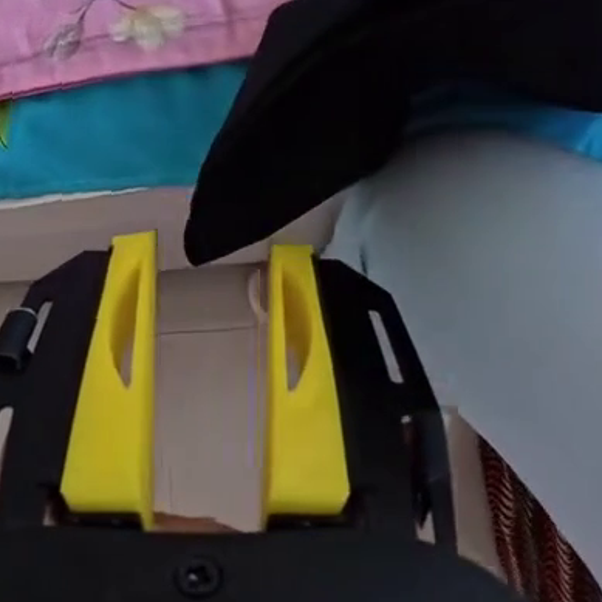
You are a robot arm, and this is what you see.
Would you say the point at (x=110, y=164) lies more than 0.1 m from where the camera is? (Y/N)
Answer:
Y
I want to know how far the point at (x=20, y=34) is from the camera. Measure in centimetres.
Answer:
21.2 cm
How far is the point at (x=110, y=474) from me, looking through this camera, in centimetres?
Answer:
6.4 cm
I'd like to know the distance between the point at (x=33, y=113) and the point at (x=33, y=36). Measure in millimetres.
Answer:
54 mm
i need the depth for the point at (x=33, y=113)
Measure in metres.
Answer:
0.237 m
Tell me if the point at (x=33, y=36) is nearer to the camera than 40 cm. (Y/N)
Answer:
Y
